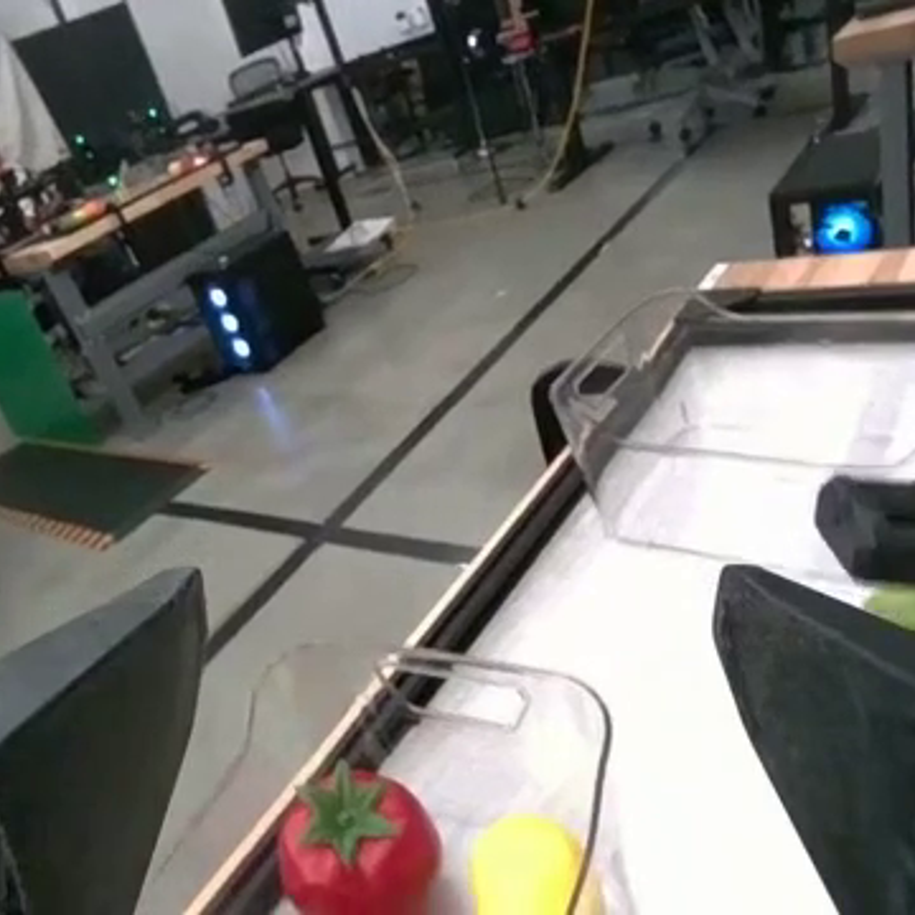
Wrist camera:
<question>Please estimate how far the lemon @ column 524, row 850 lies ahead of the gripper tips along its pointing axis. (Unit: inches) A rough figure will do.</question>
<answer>6 inches</answer>
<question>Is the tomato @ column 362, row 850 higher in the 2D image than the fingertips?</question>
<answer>no</answer>
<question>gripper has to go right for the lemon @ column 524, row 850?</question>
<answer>yes</answer>
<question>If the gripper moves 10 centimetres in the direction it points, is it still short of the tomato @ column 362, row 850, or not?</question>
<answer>yes</answer>
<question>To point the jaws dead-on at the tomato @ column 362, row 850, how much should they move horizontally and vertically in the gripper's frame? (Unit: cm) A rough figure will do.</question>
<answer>2 centimetres left, then 21 centimetres down</answer>
